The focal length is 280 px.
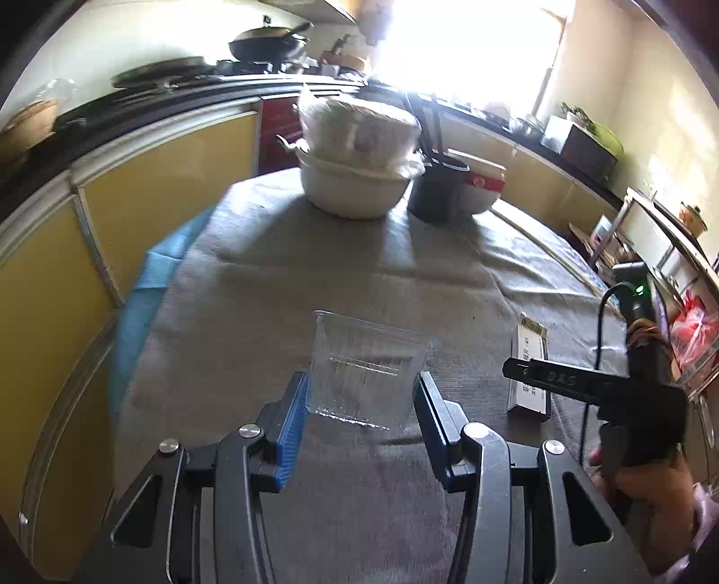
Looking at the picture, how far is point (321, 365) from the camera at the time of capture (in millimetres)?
112

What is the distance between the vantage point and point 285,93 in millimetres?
503

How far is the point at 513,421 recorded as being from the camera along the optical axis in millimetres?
207

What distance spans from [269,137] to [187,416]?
0.620 metres

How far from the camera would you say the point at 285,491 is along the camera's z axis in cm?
14.3

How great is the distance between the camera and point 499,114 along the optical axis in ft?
3.700

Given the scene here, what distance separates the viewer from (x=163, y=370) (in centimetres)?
17.1

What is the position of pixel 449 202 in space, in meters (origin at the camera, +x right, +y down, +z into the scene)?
(0.145, -0.170, 0.403)

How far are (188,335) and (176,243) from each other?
0.141 meters

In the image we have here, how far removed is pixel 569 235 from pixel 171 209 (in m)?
1.761

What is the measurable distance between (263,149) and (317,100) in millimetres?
334

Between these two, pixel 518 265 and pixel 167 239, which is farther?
pixel 518 265

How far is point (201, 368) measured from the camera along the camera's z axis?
7.22 inches

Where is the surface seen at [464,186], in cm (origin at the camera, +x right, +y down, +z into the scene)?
(17.4, -20.2, 40.3)

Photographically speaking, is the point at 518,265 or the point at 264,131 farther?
the point at 264,131

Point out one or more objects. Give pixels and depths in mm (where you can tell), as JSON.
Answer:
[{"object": "blue sheet", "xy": [139, 306], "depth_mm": 198}, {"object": "clear plastic cup", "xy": [366, 370]}, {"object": "grey tablecloth", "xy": [314, 269], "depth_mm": 285}, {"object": "red-banded bowl", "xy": [483, 186], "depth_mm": 397}]

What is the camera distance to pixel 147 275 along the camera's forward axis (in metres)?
0.220

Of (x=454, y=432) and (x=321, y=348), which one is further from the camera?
(x=321, y=348)
